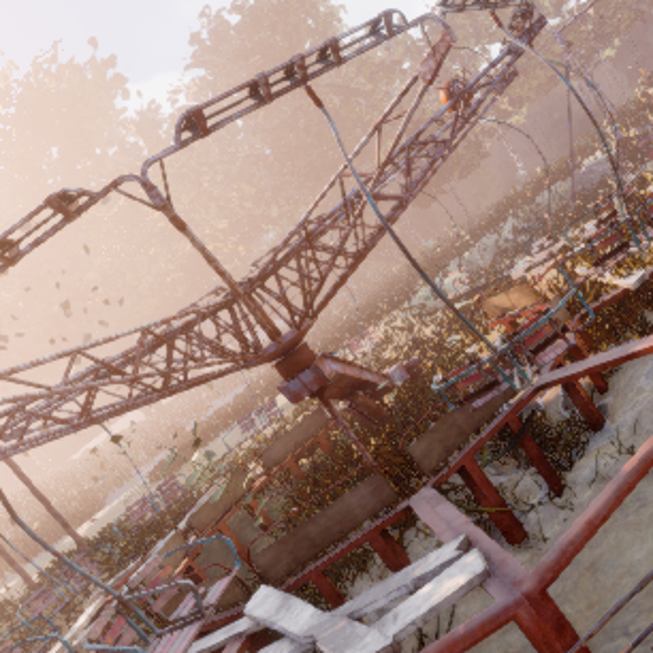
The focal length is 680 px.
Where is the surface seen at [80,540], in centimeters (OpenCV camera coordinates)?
(-565, 517, 1743)

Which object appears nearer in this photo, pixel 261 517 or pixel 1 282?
pixel 261 517

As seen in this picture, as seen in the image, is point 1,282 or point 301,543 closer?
point 301,543

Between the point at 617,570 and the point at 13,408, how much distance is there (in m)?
6.28

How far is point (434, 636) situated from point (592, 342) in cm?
446

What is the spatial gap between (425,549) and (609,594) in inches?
121

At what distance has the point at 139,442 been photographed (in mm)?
52621

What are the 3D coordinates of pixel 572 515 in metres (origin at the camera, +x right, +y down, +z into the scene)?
(2.38, 1.82, 6.16)

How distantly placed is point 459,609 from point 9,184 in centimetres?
6952

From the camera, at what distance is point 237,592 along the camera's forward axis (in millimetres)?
6714

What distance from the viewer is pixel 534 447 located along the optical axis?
6.61 m

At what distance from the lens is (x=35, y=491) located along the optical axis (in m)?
17.4

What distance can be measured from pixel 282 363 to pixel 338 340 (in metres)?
19.4

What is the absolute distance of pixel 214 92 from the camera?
270 feet

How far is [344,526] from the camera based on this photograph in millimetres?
6371

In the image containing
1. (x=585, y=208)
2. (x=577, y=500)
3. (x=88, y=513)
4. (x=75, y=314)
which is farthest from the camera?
(x=75, y=314)

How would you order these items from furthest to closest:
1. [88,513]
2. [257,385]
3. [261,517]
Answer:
[257,385] > [88,513] > [261,517]

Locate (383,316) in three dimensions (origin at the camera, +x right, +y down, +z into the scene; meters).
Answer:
(2.43, -0.33, 27.18)

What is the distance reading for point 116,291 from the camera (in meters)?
61.4

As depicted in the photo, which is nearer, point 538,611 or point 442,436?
point 538,611

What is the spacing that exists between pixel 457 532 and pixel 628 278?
451cm

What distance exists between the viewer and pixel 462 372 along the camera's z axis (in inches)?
195

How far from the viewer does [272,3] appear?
202 ft
